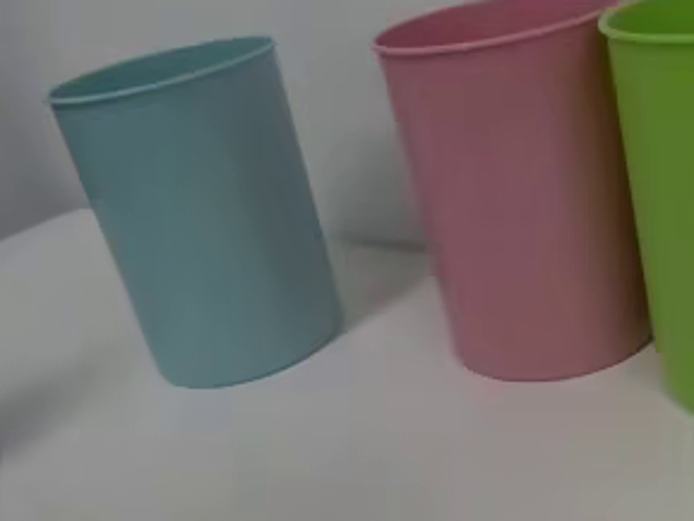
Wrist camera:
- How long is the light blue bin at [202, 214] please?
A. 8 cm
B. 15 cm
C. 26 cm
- C.
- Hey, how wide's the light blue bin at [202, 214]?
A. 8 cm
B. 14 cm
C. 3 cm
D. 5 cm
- B.
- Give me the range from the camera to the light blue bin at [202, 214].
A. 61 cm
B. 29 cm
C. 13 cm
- A.
